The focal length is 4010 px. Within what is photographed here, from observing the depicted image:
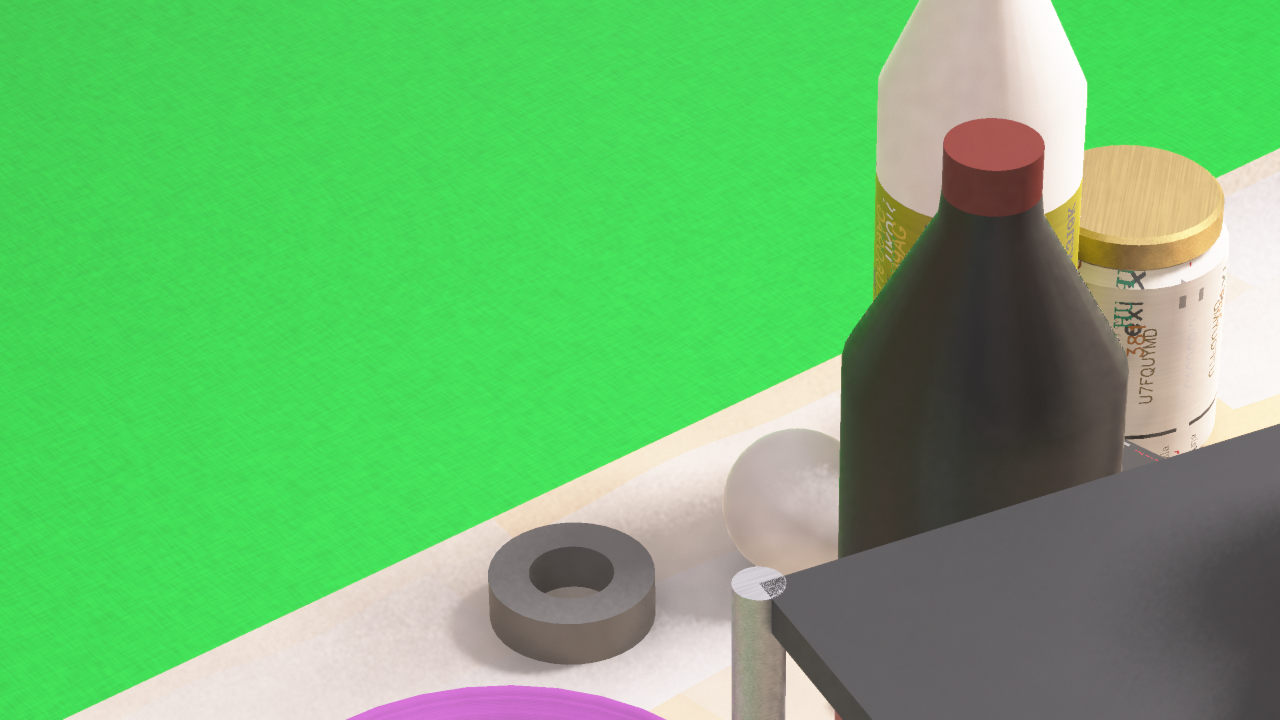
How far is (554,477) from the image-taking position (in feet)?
9.87

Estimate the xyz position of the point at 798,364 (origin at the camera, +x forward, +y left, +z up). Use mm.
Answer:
(3128, -124, -4)

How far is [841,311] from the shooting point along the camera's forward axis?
3188mm

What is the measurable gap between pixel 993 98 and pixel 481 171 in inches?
77.24

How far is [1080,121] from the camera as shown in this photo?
4.762ft

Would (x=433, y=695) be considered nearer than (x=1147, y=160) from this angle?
Yes

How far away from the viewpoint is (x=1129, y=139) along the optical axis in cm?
339.8

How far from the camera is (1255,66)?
3496mm

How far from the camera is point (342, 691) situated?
1.47 metres

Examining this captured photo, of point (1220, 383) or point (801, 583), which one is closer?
point (801, 583)

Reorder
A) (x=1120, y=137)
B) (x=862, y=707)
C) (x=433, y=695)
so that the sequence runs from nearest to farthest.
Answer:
(x=862, y=707) → (x=433, y=695) → (x=1120, y=137)

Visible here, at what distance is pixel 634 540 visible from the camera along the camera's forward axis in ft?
4.97

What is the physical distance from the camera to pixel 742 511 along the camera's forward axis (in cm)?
149.7

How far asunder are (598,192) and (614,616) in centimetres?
187.9

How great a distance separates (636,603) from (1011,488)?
0.30 meters

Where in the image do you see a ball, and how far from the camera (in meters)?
(785, 500), 1.488 meters

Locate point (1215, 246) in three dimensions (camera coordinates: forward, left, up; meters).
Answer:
(1.538, -0.221, 0.043)
